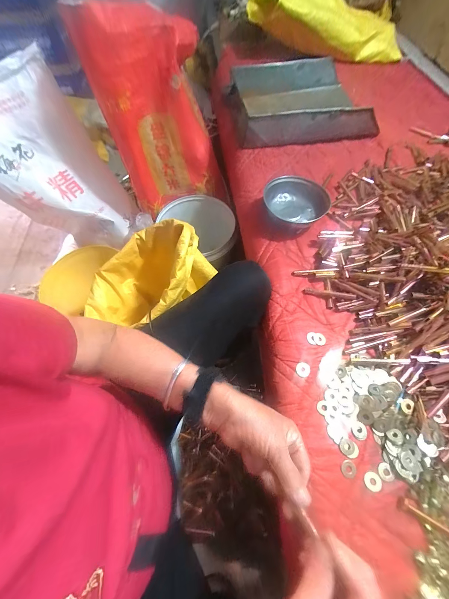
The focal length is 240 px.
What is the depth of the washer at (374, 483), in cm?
33.8
